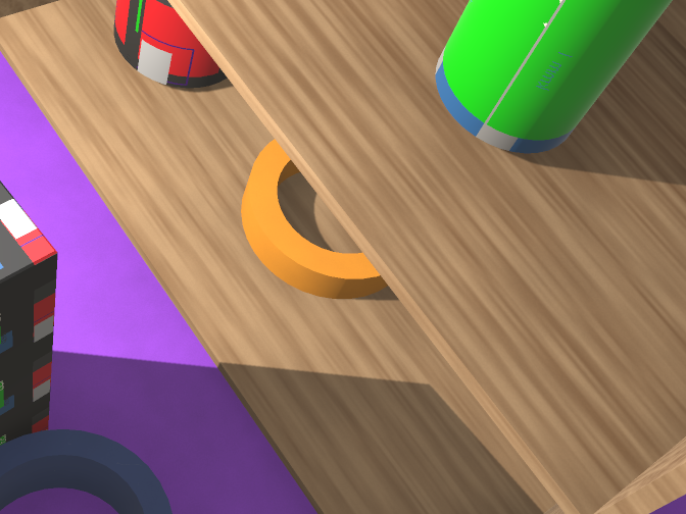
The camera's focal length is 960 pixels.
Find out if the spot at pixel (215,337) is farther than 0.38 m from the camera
yes

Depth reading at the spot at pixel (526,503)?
0.525 m

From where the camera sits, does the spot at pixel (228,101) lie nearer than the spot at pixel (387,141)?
no

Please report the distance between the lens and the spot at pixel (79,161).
0.562 m

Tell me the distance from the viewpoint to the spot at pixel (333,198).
0.359 m

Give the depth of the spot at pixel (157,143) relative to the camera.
0.580 m

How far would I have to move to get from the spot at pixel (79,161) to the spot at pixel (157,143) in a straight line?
0.048 m

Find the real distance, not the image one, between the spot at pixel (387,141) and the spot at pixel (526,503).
0.246 m

